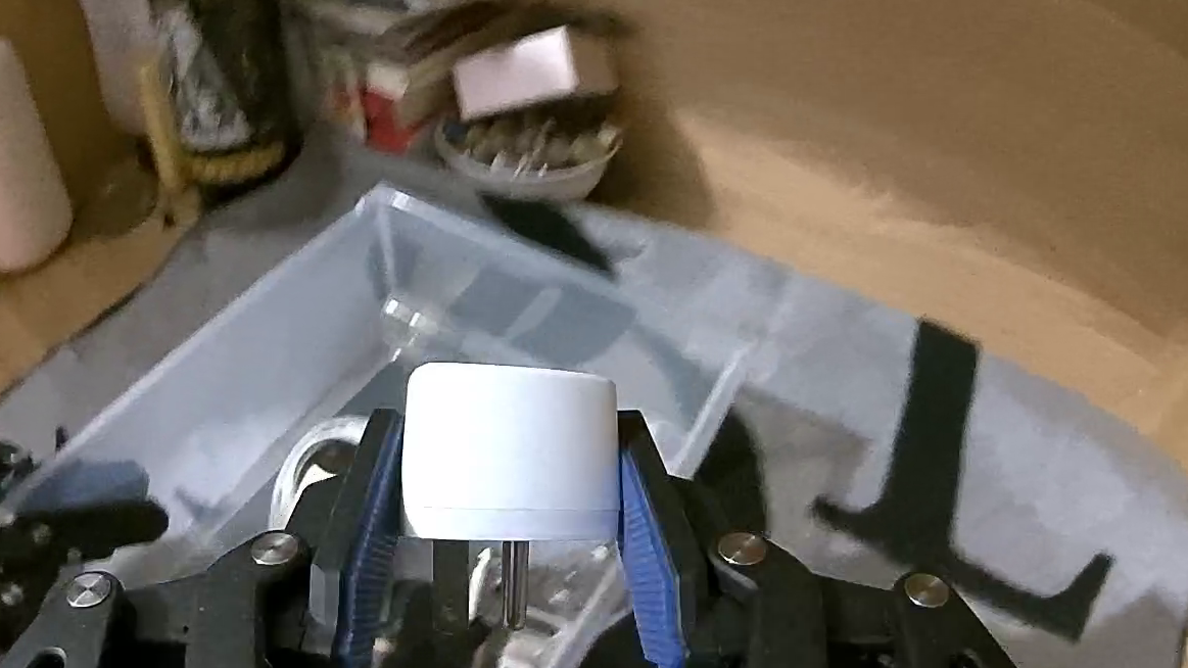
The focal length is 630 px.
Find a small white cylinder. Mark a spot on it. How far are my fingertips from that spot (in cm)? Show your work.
Where the fingertips would meet: pixel (508, 451), depth ≈ 12.9 cm
Small white cylinder: pixel (509, 449), depth ≈ 10.0 cm
Ahead = object depth - fingertip depth = 10.0 - 12.9 = -2.9 cm
Right of the fingertips ≈ 0.0 cm
Down from the fingertips ≈ -0.9 cm
Straight-line distance = √(ahead² + right² + down²) = √((-2.9)² + 0.0² + (-0.9)²) = 3.0 cm
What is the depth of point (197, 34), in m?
0.273
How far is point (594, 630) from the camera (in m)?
0.134
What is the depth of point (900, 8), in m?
0.259
